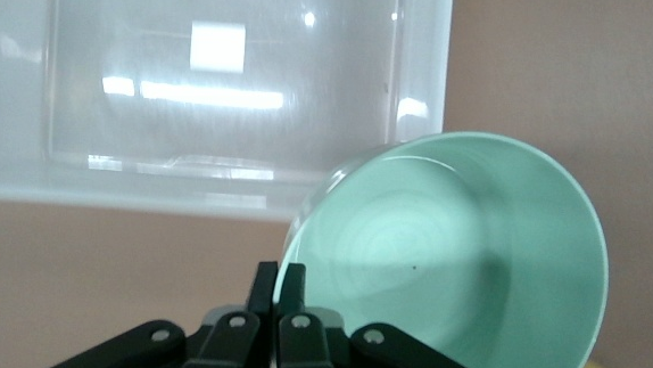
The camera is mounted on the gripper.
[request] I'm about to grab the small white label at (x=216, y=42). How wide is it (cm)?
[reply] 4 cm or so.
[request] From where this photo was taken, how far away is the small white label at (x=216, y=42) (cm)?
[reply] 37 cm, roughly.
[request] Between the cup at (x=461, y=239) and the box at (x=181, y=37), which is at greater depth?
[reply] Farther: the box
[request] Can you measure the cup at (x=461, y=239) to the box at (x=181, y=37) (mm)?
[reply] ~280 mm
